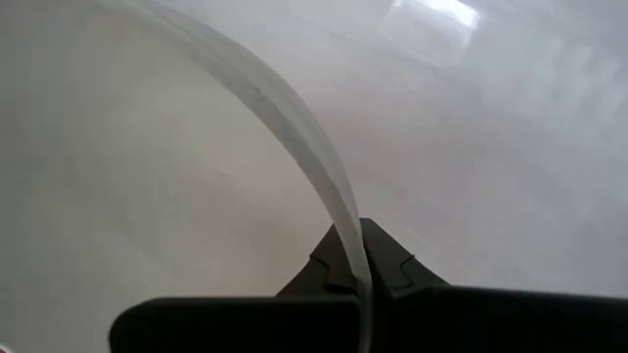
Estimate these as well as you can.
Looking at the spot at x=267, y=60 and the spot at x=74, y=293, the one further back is the spot at x=267, y=60.
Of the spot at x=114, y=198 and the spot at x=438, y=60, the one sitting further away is the spot at x=438, y=60.
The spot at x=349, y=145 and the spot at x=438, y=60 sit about 7.8 cm from each other.
